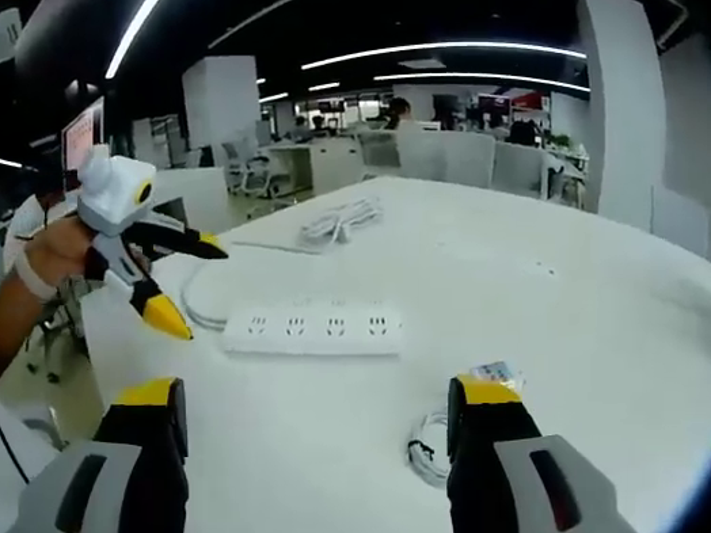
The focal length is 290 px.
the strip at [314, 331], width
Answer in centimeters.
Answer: 6 cm
